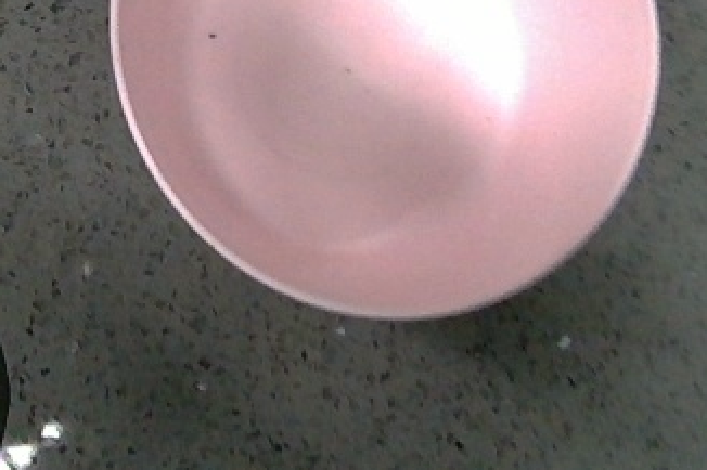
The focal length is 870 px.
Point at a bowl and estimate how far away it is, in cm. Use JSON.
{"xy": [384, 35], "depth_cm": 22.9}
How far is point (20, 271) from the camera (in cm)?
20.4
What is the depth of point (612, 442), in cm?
23.0
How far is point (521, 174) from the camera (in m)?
0.213
